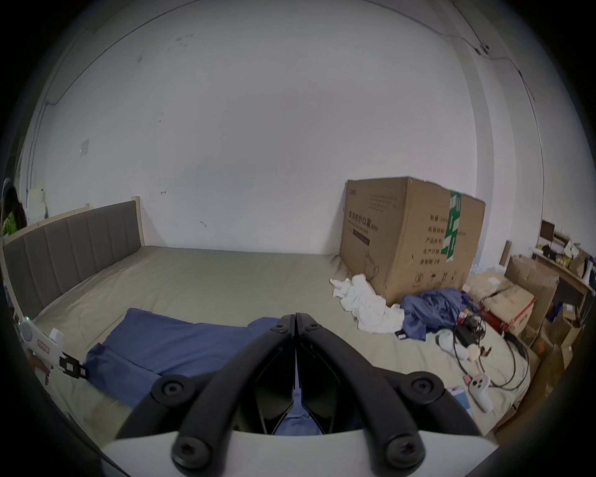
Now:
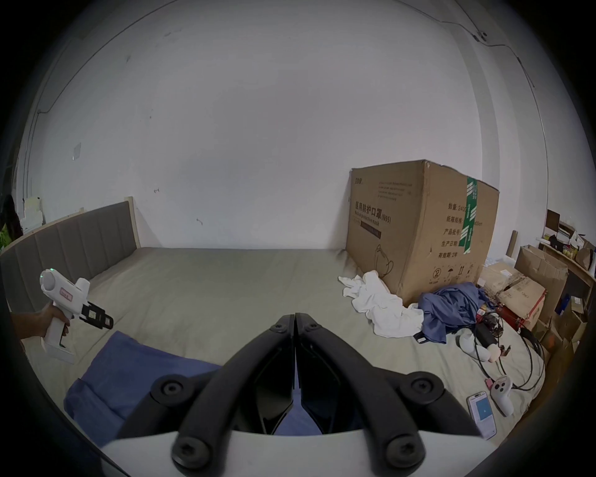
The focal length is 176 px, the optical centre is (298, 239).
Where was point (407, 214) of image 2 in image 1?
[391, 224]
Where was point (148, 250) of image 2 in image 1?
[153, 248]
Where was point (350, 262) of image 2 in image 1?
[343, 266]
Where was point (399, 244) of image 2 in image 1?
[384, 251]
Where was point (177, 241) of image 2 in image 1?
[181, 241]
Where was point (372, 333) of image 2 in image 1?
[356, 329]
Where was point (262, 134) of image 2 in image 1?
[265, 145]
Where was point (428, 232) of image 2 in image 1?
[410, 241]
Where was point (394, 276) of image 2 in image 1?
[379, 279]
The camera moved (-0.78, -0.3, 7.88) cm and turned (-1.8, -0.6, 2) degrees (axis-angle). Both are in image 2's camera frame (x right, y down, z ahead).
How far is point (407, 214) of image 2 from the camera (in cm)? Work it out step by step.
Match in image 1: (391, 224)
Lens distortion: too large to triangulate
Estimated depth ~ 47.7 cm
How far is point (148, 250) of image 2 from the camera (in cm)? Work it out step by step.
Match in image 1: (153, 248)
Lens distortion: too large to triangulate
Estimated depth ~ 92.1 cm
